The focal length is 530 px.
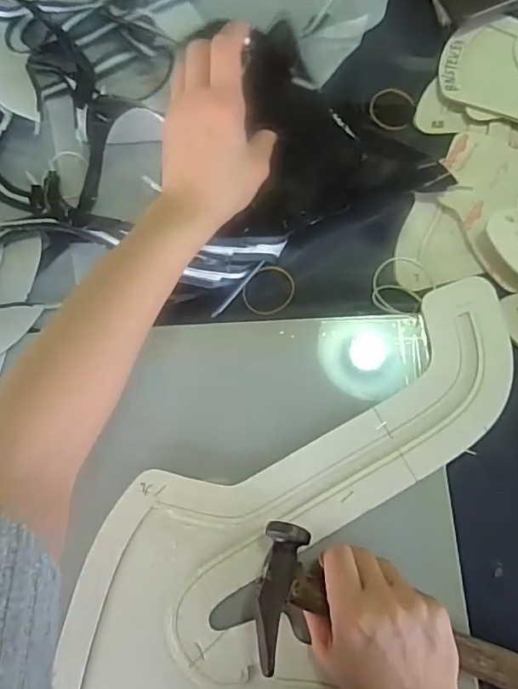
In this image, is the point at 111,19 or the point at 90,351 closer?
the point at 90,351

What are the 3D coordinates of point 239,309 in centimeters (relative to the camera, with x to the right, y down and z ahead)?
(-1.7, -2.9, 45.2)

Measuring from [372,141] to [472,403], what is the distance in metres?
0.249

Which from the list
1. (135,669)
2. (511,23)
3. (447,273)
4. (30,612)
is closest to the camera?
(30,612)

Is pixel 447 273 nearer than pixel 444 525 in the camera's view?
No

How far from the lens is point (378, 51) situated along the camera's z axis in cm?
53.0

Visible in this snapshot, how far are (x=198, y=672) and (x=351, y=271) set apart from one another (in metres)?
0.330

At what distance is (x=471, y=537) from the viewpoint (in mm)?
390

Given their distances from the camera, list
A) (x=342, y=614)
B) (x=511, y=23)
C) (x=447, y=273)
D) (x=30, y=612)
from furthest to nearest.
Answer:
(x=511, y=23), (x=447, y=273), (x=342, y=614), (x=30, y=612)

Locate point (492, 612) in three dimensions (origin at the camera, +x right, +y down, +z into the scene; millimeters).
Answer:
(166, 191, 379)

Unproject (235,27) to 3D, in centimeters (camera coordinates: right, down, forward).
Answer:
(-1.6, -21.3, 36.1)

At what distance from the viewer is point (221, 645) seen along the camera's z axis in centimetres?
36.3

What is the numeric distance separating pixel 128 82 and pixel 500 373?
0.434 m

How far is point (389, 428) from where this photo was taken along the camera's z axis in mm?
405

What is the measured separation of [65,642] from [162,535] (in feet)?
0.310

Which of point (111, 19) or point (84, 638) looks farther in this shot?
point (111, 19)

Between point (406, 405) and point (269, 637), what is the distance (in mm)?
190

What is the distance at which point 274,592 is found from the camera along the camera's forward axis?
0.338 m

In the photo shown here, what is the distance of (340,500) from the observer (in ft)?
1.276

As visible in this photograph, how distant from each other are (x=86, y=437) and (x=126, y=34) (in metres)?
0.433

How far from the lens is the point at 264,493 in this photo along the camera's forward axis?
1.293ft

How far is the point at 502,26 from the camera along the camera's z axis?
0.520 meters

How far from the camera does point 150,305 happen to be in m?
0.353
